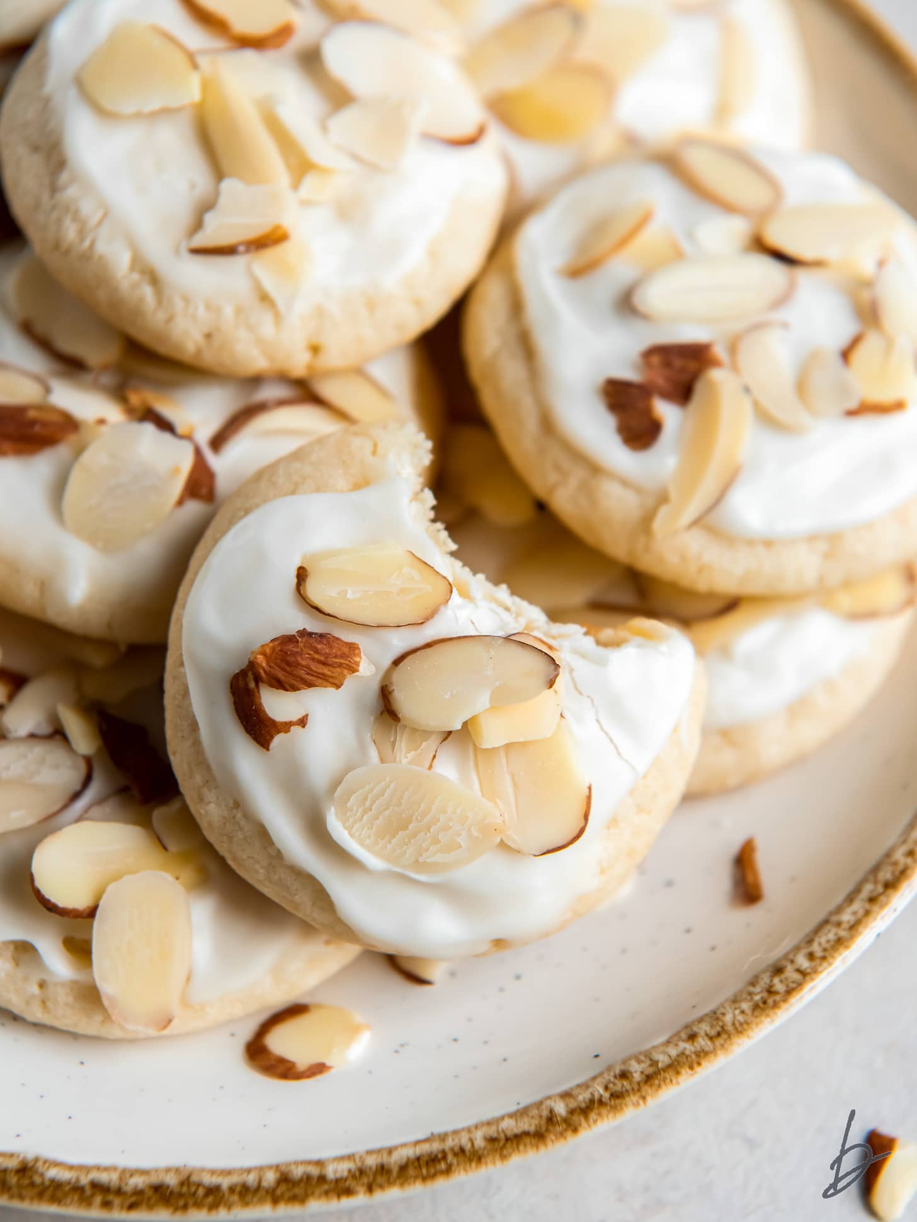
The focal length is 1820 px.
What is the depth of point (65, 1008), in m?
0.217
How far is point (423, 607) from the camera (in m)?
0.208
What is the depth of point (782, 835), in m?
0.246
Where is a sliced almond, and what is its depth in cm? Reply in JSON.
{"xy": [416, 818], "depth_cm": 20.2}
